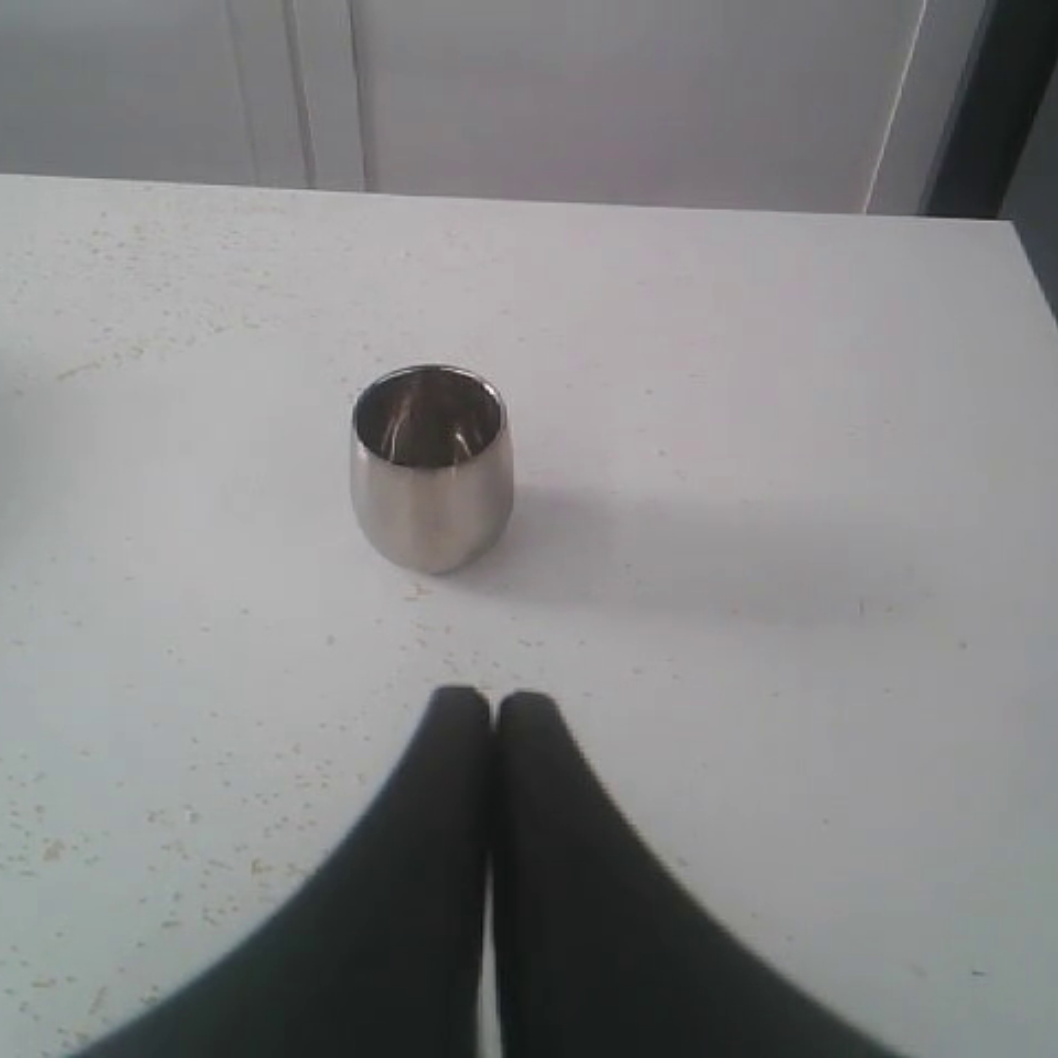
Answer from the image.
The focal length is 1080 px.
the smooth round steel cup at (430, 450) width estimate - 0.069 m
